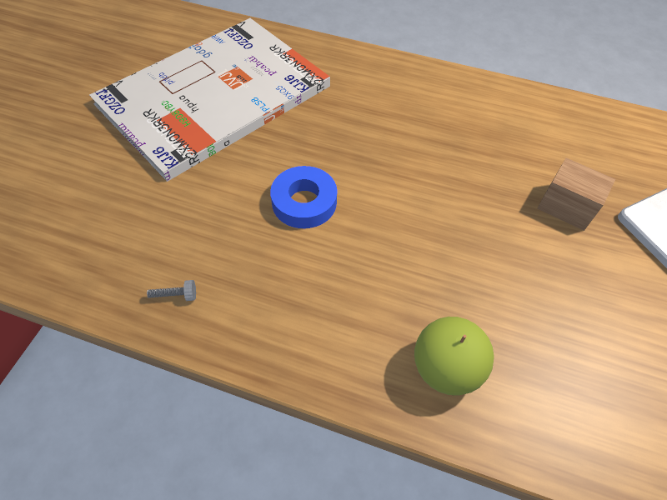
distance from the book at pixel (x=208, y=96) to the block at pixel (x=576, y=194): 42.7 cm
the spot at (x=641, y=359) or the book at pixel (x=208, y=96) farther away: the book at pixel (x=208, y=96)
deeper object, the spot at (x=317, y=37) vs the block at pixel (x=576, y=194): the spot at (x=317, y=37)
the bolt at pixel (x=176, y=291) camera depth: 46.7 cm
